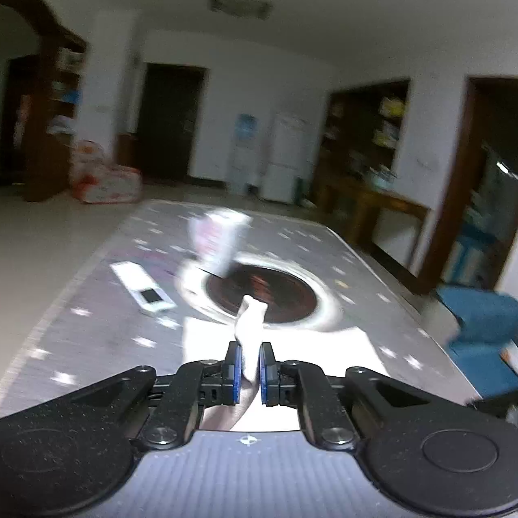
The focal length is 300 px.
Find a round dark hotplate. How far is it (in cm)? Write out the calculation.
Position in the image: (289, 297)
Edges: (206, 281), (316, 306)
Span in pixels = sqrt((316 - 206)^2 + (306 - 281)^2) = 113 px
Real span ≈ 22.0 cm
Depth = focal length * real span / span in pixels = 300 * 22.0 / 113 = 58.4 cm
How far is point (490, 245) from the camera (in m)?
2.683
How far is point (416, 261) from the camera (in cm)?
247.0
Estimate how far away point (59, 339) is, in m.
0.352
